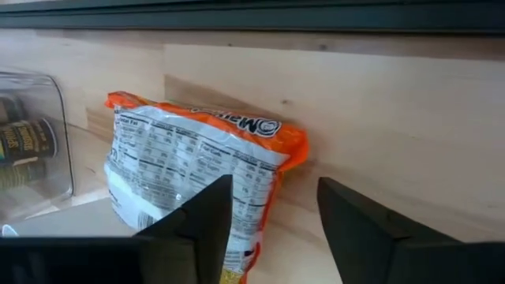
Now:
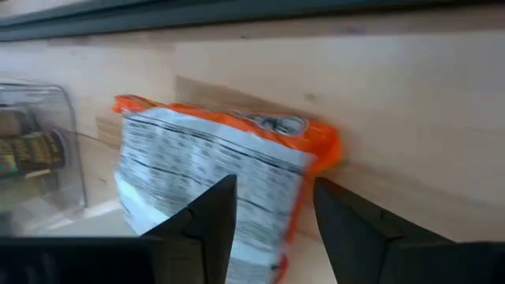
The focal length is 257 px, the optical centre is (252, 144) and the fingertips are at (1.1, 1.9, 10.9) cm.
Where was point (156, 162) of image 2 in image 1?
[144, 156]
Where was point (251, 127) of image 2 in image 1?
[231, 128]
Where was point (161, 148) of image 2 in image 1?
[149, 143]
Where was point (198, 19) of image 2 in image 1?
[192, 25]
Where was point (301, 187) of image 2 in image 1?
[272, 182]
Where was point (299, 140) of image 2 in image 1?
[273, 141]
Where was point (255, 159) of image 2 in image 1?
[234, 156]
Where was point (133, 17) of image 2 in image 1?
[126, 18]
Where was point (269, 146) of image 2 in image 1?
[247, 145]
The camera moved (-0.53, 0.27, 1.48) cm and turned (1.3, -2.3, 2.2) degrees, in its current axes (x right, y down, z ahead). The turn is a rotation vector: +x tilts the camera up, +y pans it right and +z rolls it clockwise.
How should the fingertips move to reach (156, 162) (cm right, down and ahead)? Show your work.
Same point in image 1: (144, 156)
Lens distortion: small
With the camera's turn undone = (144, 156) rotated by (-1.3, 2.3, -2.2) degrees = (156, 165)
Shift in y = 165 - 162 = 3 px, too small to triangulate
Estimated depth ≈ 13.1 cm
Right of the camera = (x - centre x) × depth / focal length = (156 - 252) × 13.1 / 257 = -4.9 cm
Down from the camera = (y - centre y) × depth / focal length = (162 - 144) × 13.1 / 257 = 0.9 cm
From the fingertips = (right, down, depth) - fingertips = (-4.9, 0.9, 13.1) - (1.1, 1.9, 10.9) = (-6.0, -1.0, 2.2) cm
Between the fingers? no
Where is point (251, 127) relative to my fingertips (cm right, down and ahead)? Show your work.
Same point in image 1: (231, 128)
Lens distortion: small
With the camera's turn undone = (231, 128) rotated by (-1.3, 2.3, -2.2) degrees = (241, 134)
Shift in x = 241 - 251 = -10 px
Pixels from centre = 241 - 252 = -11 px
Depth = (focal length × move right - pixels from centre × move ahead) / shift = (257 × (-0.53) - (-11) × 1.48) / (-10) = (-136.21 - (-16.28)) / (-10) = -119.93 / (-10) = 12.0 cm
Right of the camera = (x - centre x) × depth / focal length = (251 - 252) × 12.0 / 257 = 0.0 cm
Down from the camera = (y - centre y) × depth / focal length = (127 - 144) × 12.0 / 257 = -0.8 cm
From the fingertips = (right, down, depth) - fingertips = (0.0, -0.8, 12.0) - (1.1, 1.9, 10.9) = (-1.1, -2.7, 1.1) cm
Between the fingers? no
